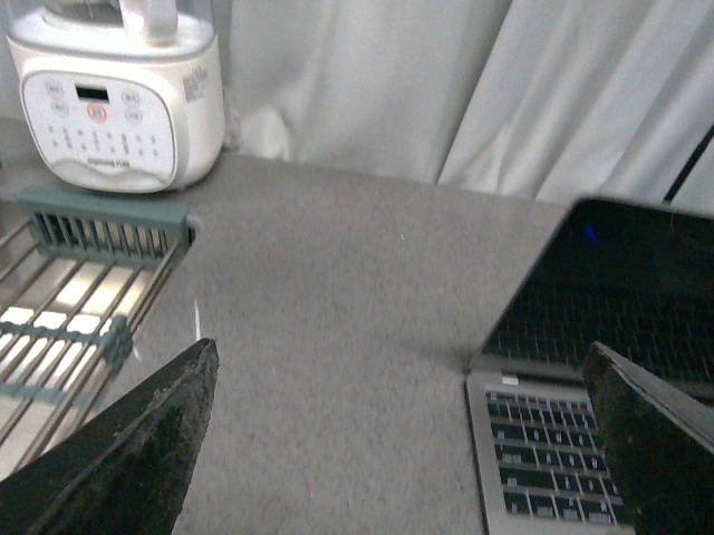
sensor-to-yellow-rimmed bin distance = no yellow-rimmed bin in this image
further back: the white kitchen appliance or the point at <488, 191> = the point at <488, 191>
